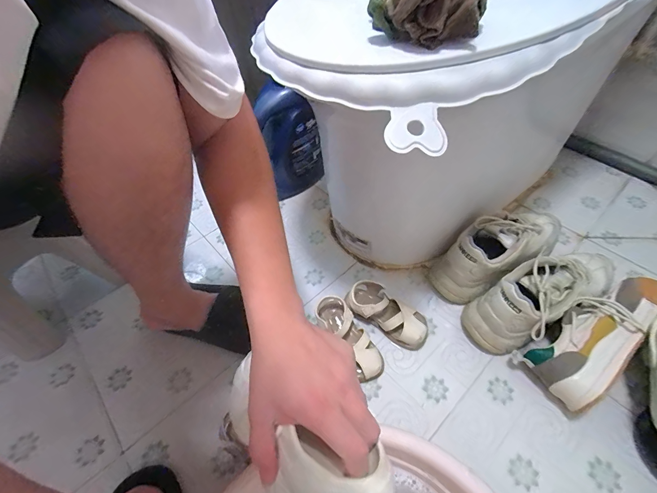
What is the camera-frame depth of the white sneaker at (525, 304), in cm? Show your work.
Edges: (469, 338), (602, 255)
Real size across the view ≈ 26.7 cm
Size in pixels = √((602 - 469)² + (338 - 255)²) = 157 px
Focal length ≈ 320 px
Distance from the camera = focal length · real size / size in pixels = 320 · 26.7 / 157 = 54.4 cm
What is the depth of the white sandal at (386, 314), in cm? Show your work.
Edges: (352, 287), (425, 341)
Real size across the view ≈ 16.5 cm
Size in pixels = √((425 - 352)² + (341 - 287)²) = 91 px
Distance from the camera = focal length · real size / size in pixels = 320 · 16.5 / 91 = 58.0 cm
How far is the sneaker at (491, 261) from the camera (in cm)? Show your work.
Edges: (434, 290), (554, 216)
Real size across the view ≈ 27.0 cm
Size in pixels = √((554 - 434)² + (290 - 216)²) = 141 px
Distance from the camera = focal length · real size / size in pixels = 320 · 27.0 / 141 = 61.3 cm
